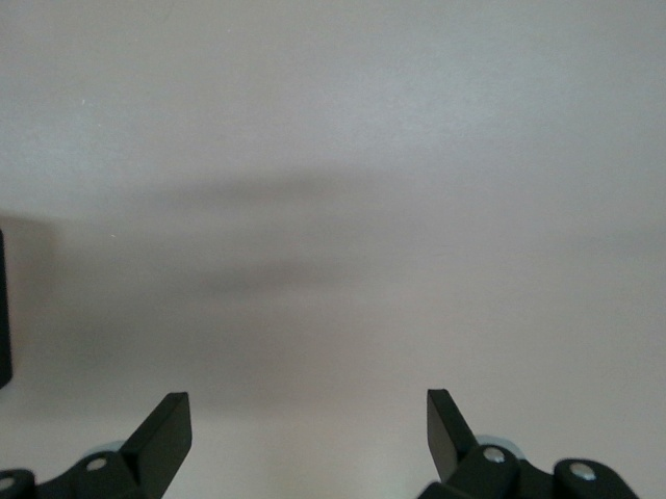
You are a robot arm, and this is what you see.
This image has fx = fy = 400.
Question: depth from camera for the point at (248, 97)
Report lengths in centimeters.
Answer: 44.6

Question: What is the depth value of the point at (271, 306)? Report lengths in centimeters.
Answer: 50.9

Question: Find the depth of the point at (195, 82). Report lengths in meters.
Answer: 0.444

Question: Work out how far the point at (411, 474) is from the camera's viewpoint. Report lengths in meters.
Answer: 0.566

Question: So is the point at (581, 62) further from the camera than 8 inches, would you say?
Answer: yes

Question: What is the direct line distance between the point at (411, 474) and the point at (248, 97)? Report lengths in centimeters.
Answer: 54.2

